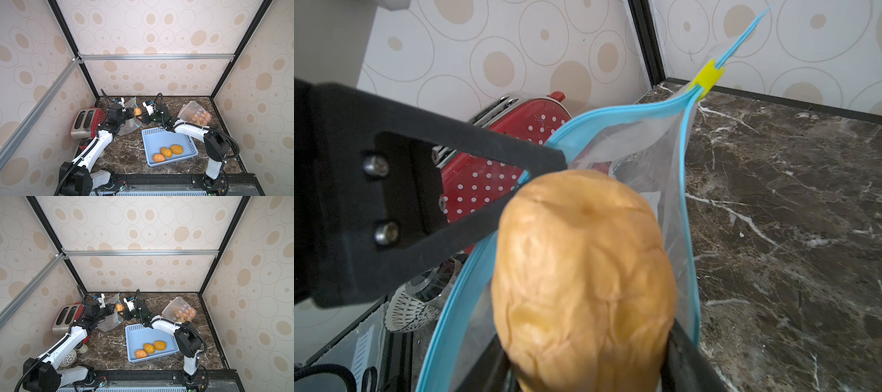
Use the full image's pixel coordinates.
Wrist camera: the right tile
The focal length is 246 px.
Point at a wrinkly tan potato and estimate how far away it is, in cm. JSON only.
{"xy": [582, 275], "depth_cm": 6.1}
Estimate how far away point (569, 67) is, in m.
0.538
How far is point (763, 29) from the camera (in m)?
0.393
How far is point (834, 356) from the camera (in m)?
0.206
